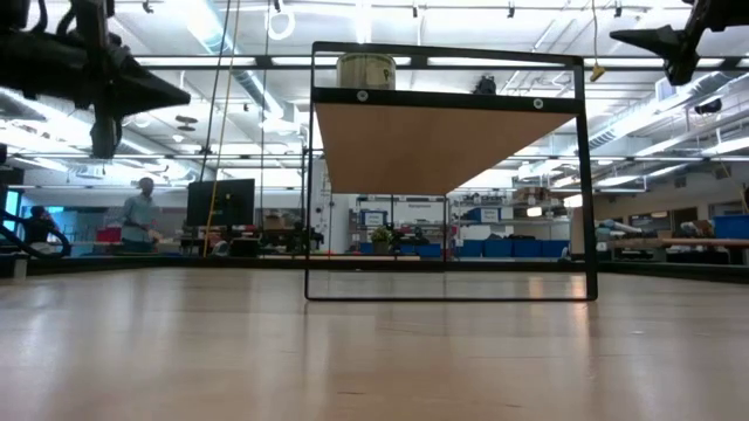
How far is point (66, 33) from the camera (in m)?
0.40
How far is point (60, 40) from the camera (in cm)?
40.2
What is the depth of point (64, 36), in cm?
40.0
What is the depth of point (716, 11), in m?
0.43
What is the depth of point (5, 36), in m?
0.36
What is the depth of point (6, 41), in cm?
36.3
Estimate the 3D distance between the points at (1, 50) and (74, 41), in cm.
6.2
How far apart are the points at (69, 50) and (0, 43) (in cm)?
5.2
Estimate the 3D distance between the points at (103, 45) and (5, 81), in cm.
9.7
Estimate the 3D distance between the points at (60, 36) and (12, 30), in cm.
3.7
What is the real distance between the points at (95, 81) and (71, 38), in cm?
5.2
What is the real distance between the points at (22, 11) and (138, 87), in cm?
12.6
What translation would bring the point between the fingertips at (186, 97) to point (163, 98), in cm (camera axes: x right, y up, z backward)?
-1.9, -0.6, 1.6
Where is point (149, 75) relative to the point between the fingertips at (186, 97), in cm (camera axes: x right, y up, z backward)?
-3.2, 1.9, 2.2
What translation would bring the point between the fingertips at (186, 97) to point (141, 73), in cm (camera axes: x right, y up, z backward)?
-3.9, 2.0, 2.5
